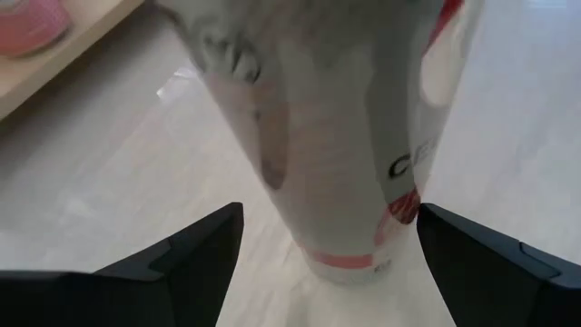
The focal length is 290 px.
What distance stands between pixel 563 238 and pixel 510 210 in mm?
23

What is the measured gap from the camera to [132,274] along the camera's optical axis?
61 mm

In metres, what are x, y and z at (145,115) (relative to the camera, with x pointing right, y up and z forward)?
(-0.126, 0.043, 0.251)

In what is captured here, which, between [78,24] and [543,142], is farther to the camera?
[78,24]

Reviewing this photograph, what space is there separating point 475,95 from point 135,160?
248 mm

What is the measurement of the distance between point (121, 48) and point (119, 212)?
0.711 ft

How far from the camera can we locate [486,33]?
22.9cm

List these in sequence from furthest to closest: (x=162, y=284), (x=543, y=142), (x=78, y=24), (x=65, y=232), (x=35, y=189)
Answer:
(x=78, y=24) > (x=35, y=189) > (x=65, y=232) > (x=543, y=142) > (x=162, y=284)

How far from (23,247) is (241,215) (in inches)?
7.41

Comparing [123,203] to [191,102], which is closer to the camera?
[123,203]

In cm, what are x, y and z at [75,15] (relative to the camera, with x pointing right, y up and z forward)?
(-21.2, 14.7, 28.3)

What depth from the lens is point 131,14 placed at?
0.36 meters

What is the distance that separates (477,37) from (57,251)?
33.9 centimetres

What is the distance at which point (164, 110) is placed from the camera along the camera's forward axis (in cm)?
25.0

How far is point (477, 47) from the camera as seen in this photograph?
221 millimetres

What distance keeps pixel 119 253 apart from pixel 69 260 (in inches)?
1.39

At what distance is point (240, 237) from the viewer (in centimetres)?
10.7

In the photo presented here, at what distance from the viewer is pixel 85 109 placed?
0.893ft

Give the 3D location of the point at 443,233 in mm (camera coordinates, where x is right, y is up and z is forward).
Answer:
(43, -19, 84)

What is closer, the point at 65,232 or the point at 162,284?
the point at 162,284

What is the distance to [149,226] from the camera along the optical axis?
18.8 cm

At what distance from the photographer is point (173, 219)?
0.19m

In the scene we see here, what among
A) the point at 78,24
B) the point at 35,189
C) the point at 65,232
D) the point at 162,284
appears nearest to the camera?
the point at 162,284
